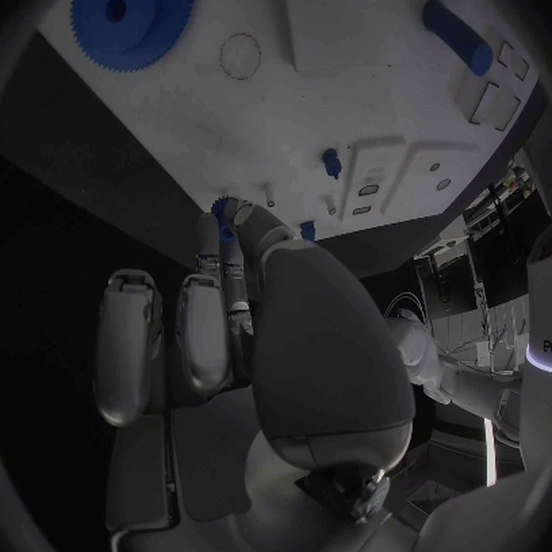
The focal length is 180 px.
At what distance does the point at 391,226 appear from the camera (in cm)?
29.2

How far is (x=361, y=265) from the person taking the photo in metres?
0.487

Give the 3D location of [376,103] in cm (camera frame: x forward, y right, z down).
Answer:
(10.2, 7.8, -10.4)

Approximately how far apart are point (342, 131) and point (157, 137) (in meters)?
0.144

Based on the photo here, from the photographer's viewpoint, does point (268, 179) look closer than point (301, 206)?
Yes

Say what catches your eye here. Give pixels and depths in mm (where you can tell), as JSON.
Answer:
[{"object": "blue gear", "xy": [131, 7]}, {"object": "board", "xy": [349, 118], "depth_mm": 115}]

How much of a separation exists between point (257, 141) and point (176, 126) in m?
0.061

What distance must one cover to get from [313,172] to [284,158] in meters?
0.035

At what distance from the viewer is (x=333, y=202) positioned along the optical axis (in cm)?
20.0

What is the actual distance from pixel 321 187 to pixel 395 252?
36.7 centimetres

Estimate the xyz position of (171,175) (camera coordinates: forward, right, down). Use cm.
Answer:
(13.2, -9.0, -7.1)

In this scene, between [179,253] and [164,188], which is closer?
[164,188]

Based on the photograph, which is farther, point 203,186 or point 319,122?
point 203,186

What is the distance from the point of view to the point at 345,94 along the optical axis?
9.7 centimetres

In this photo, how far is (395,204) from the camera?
8.70 inches

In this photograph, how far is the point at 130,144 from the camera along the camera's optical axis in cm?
9.6

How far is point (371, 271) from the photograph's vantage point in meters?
0.568

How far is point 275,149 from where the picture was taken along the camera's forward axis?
5.34 inches
